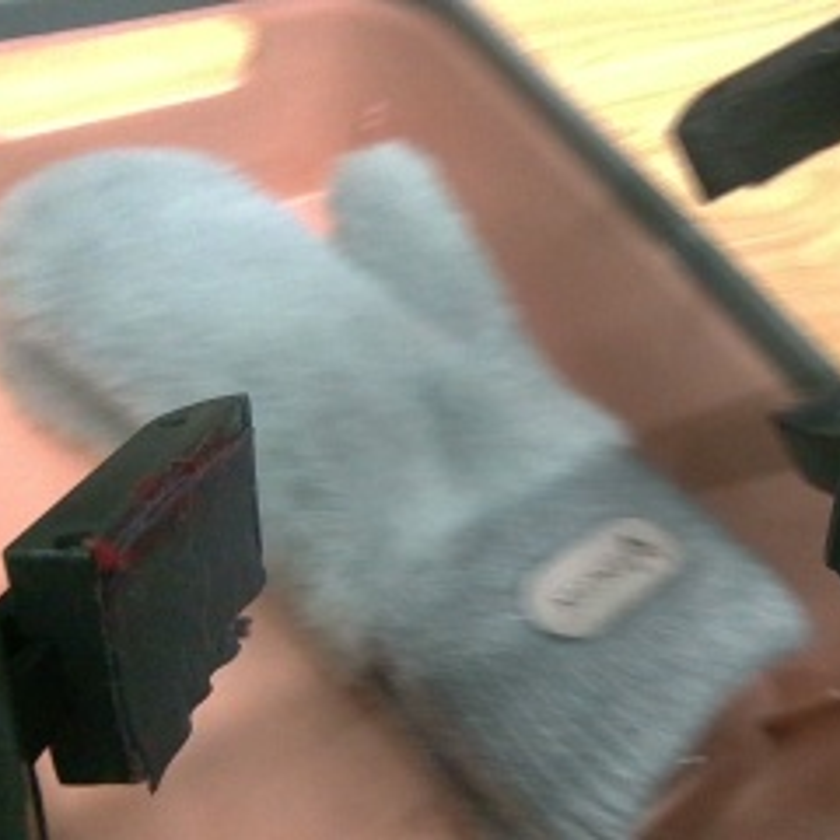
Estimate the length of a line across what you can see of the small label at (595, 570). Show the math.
Real span ≈ 1.7 cm
Edge pixels: (575, 542), (625, 610)
Apparent span = √((625 - 575)² + (610 - 542)²) = 84 px
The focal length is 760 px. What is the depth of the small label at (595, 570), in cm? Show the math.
Distance from the camera = focal length · real span / apparent span = 760 · 1.7 / 84 = 15.4 cm
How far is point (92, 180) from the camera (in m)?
0.182
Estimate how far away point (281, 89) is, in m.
0.249
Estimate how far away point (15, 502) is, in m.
0.197
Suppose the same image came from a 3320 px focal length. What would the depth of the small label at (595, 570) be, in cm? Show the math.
Distance from the camera = focal length · real span / apparent span = 3320 · 1.7 / 84 = 67.2 cm
